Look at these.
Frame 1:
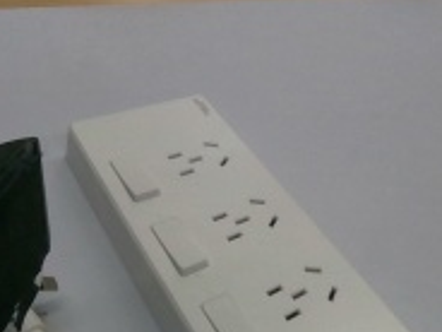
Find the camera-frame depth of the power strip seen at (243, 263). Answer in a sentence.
The power strip seen at (243, 263) sits about 23.6 centimeters away.

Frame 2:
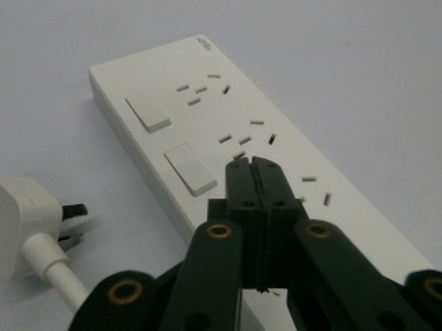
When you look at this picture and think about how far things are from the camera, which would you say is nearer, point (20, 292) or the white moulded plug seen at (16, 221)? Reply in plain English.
The white moulded plug seen at (16, 221), by the look of it.

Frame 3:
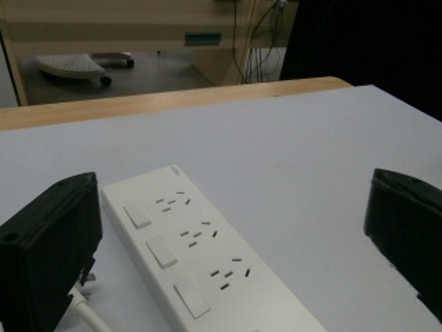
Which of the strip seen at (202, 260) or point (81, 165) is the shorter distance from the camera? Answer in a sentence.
The closer one is the strip seen at (202, 260).

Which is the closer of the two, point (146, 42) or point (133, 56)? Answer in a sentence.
It's point (146, 42).

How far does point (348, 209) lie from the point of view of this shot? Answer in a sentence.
I'd say 36.0 centimeters.

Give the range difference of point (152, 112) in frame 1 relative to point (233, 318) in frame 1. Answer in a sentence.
Depth difference is 8.3 centimeters.

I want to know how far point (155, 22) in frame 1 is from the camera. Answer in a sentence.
The depth is 41.5 centimeters.

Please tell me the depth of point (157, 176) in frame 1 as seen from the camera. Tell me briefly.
Approximately 26.1 centimeters.

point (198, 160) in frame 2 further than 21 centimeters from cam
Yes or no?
no

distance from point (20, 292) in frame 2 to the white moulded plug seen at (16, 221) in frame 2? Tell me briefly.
Looks like 4.4 centimeters.

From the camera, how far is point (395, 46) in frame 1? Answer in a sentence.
It's 47.4 centimeters away.

